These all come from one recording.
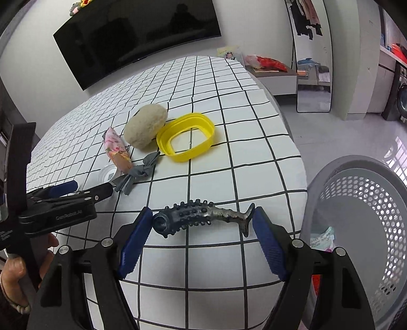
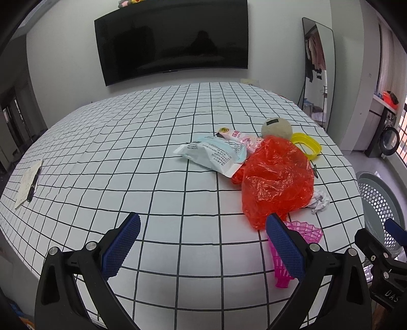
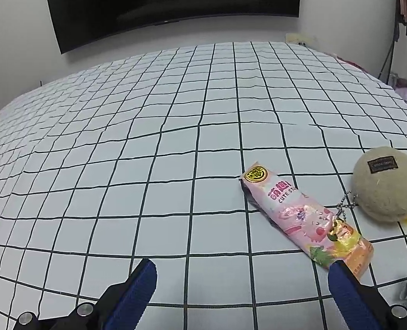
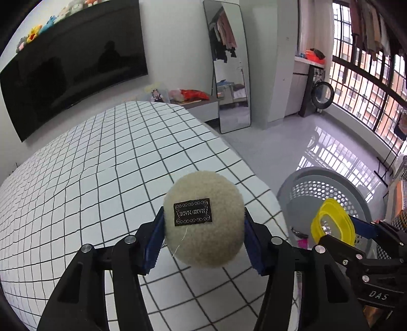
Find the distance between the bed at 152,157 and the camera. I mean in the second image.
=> 27.9 centimetres.
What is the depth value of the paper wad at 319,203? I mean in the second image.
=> 16.4 centimetres.
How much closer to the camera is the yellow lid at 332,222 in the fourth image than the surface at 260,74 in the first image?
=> 95.3 centimetres.
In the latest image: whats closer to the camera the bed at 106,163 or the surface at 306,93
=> The bed at 106,163.
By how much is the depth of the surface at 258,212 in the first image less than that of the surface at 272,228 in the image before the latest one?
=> 6.9 centimetres.
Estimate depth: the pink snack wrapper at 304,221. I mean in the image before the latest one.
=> 15.3 centimetres.
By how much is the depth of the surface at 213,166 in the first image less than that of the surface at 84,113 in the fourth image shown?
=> 82.8 centimetres.
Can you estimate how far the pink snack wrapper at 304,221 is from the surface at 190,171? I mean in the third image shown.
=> 12.0 centimetres.
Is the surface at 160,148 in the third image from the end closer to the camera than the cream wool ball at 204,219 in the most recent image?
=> Nope.
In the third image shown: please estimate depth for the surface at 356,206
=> 17.5 centimetres.
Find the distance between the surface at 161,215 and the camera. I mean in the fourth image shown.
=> 10.4 centimetres.
